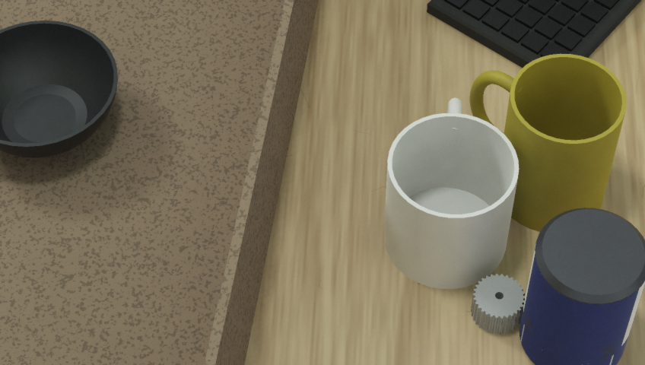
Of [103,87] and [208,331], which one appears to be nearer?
[208,331]

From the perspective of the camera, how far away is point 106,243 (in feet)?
3.629

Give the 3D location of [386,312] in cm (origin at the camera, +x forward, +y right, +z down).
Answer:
(107.4, 4.5, 9.2)

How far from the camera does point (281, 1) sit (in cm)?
124.6

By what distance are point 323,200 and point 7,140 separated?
246 mm

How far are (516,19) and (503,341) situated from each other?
0.953ft

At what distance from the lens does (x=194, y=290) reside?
108.2cm

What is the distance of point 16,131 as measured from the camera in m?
1.162

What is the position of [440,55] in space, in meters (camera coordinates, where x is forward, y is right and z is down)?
(1.215, 0.095, -0.102)

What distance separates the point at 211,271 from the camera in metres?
1.091

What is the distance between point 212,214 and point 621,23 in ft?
1.238

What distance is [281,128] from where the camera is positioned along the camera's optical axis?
110.0cm

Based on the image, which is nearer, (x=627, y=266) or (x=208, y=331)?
(x=627, y=266)

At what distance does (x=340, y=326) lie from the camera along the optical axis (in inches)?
42.02

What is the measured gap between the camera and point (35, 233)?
1112mm

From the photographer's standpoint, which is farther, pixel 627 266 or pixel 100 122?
pixel 100 122

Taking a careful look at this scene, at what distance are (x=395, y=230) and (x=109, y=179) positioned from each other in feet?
0.748
